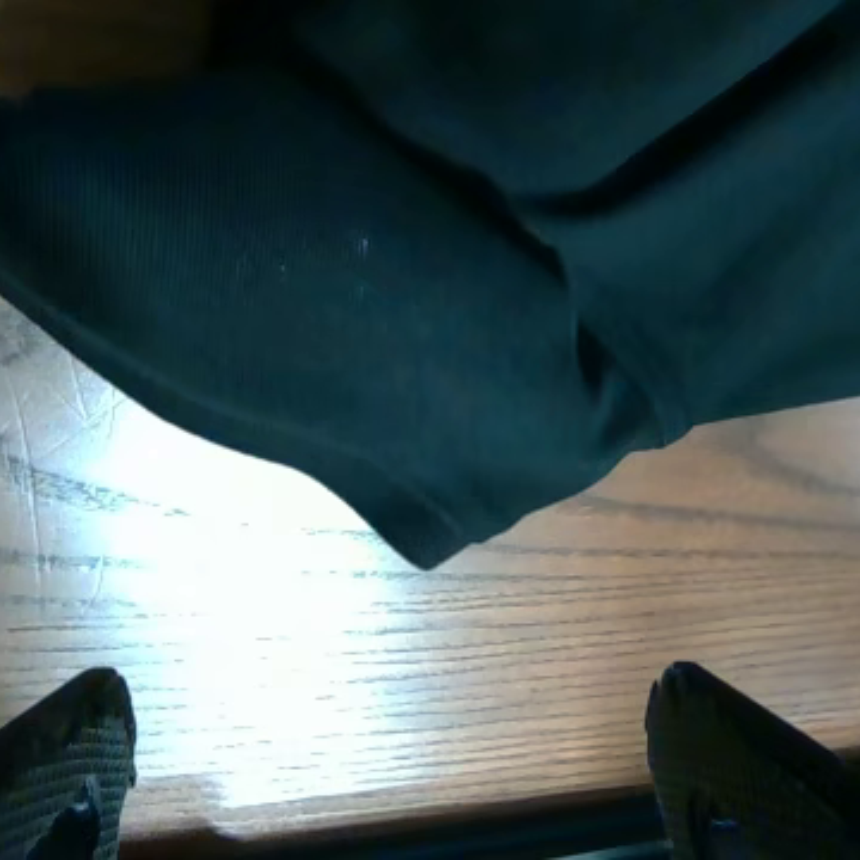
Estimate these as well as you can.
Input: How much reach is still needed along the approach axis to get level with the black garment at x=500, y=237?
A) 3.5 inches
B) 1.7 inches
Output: A
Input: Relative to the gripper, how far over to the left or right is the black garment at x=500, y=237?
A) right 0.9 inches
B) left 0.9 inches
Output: A
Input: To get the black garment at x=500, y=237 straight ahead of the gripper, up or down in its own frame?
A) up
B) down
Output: A
